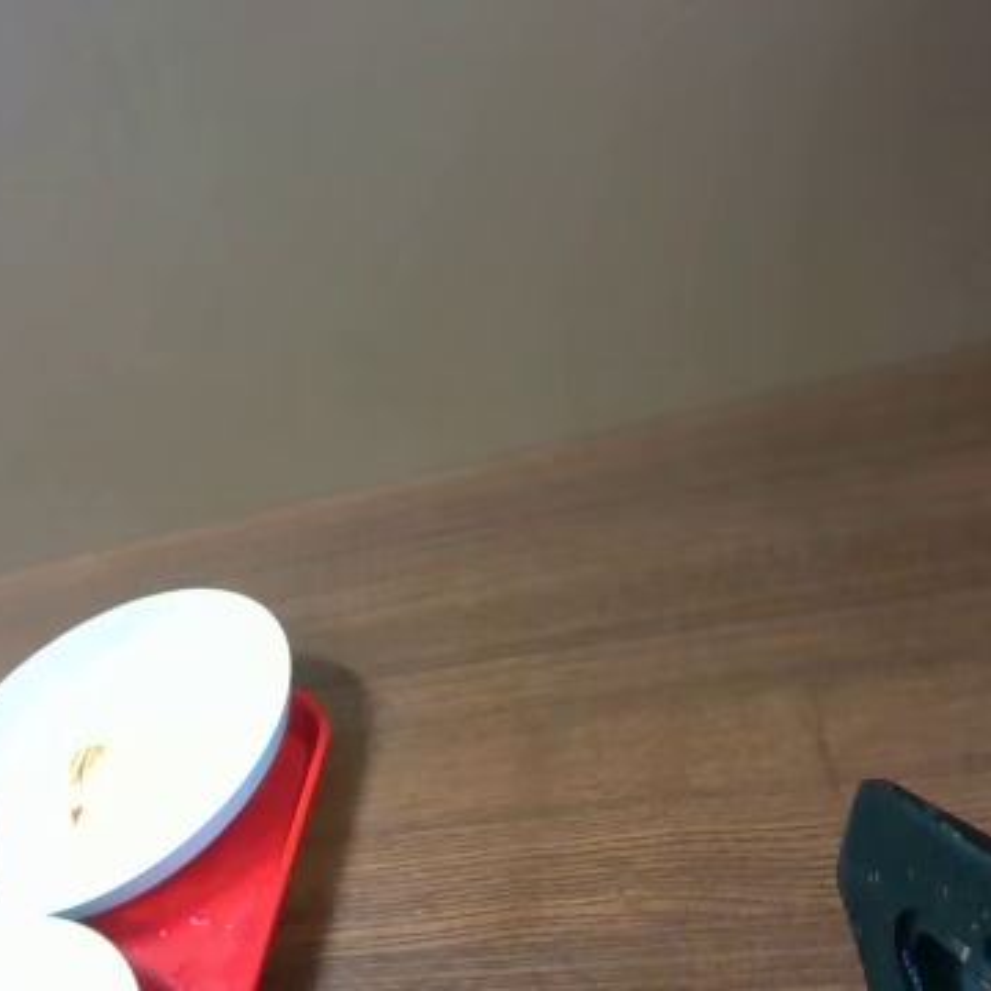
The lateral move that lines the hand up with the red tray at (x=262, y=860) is 6cm to the left.
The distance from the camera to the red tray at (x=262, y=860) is 35cm.
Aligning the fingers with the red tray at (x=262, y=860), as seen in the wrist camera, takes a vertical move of 21cm down.
